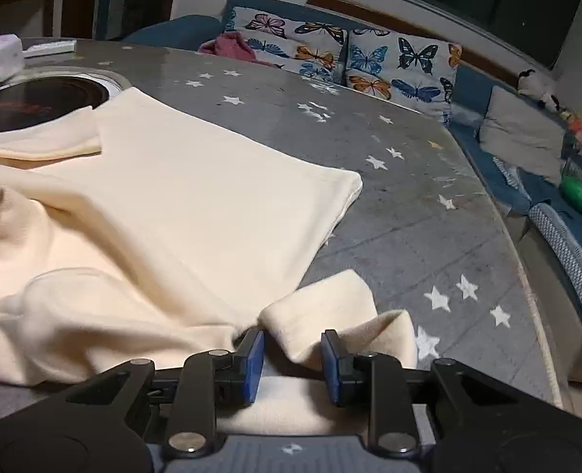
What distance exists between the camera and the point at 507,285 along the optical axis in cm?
27.5

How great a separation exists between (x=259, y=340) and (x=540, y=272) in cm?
154.3

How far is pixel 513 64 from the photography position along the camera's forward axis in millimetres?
2032

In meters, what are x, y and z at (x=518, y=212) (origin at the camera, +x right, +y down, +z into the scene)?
(1.030, -0.121, 1.377)

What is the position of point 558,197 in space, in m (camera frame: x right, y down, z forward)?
(1.400, -0.220, 1.472)

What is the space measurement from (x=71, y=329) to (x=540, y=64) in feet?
10.698

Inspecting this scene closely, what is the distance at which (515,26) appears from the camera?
2040mm

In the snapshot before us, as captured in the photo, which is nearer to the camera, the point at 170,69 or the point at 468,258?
the point at 468,258

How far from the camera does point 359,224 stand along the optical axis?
283mm

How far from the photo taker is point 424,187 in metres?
0.368

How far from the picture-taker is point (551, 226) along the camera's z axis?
3.981 ft

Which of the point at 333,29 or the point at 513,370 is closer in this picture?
the point at 513,370

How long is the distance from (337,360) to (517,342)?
20.5cm

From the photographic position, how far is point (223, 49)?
1386 mm

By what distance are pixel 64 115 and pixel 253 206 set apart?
26.4 centimetres

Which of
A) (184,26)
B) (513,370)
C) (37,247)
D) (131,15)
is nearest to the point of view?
(37,247)

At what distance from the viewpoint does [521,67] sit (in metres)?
2.039

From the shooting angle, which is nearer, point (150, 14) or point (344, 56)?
point (344, 56)

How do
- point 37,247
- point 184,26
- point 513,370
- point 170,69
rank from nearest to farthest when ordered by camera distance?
point 37,247, point 513,370, point 170,69, point 184,26

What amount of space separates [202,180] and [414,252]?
17.7 cm

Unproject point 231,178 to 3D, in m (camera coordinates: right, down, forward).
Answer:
(-0.047, -0.046, 0.278)

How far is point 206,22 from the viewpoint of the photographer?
1.463m

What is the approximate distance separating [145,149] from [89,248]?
128mm
